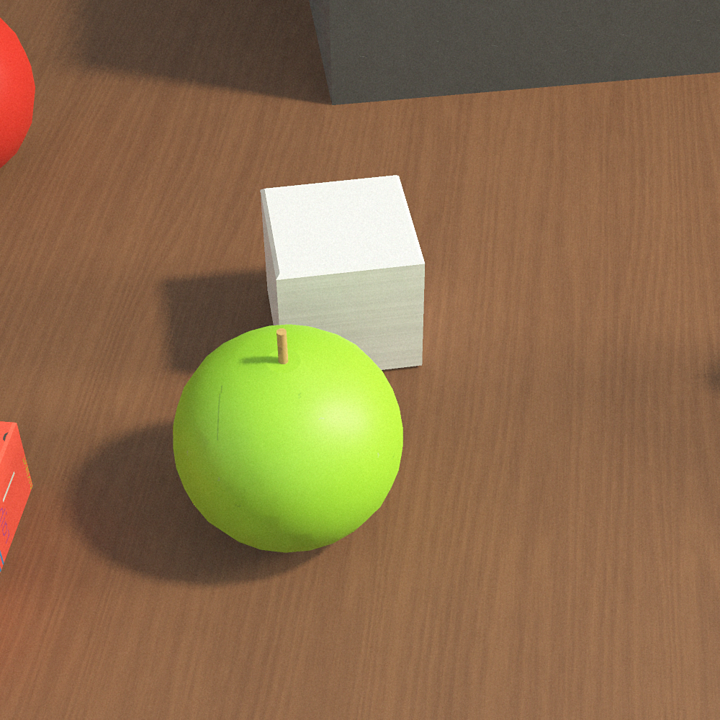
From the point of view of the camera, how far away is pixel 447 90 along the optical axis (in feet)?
1.796

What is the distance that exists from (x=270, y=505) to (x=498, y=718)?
0.253ft

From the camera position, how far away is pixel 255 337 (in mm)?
369

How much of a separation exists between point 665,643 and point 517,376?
0.103m

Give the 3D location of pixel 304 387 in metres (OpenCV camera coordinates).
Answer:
(-0.014, 0.007, 0.354)

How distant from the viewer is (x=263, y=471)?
1.148 feet

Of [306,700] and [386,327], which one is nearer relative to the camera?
[306,700]

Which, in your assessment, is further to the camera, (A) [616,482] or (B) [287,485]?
(A) [616,482]

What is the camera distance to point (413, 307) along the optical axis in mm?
421

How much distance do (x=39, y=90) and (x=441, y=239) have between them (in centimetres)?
18.1

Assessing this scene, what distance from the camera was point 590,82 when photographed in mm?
554

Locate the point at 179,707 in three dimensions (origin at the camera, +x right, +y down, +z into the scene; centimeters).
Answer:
(-4.5, 8.7, 35.2)

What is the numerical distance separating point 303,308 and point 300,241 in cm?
2.0

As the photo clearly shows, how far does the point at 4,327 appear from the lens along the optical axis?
17.88 inches

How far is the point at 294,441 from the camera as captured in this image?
1.146 ft

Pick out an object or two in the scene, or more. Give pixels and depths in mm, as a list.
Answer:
- cube [347, 265]: 408 mm

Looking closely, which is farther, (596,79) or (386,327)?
(596,79)

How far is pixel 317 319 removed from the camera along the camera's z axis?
0.418 m
